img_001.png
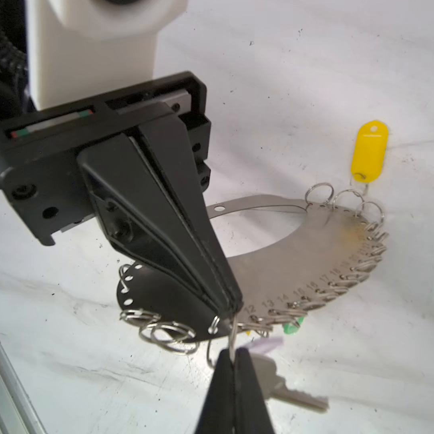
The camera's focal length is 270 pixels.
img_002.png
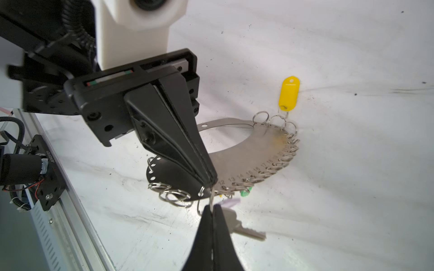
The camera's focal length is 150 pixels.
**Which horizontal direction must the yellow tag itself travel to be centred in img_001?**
left

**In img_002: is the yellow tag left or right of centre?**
right

